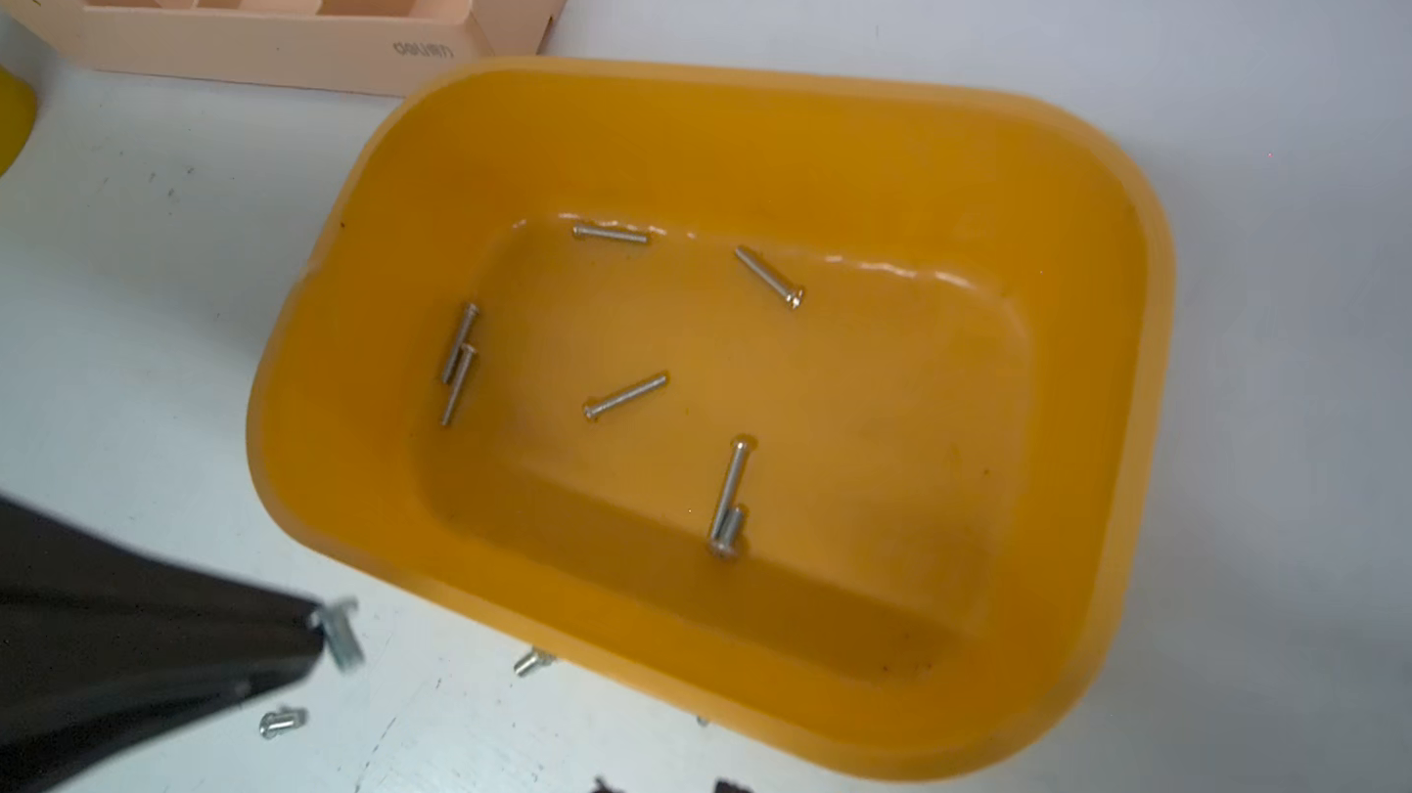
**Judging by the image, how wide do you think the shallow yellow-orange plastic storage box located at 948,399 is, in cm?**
16.4 cm

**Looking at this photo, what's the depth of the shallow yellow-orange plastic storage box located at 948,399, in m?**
0.215 m

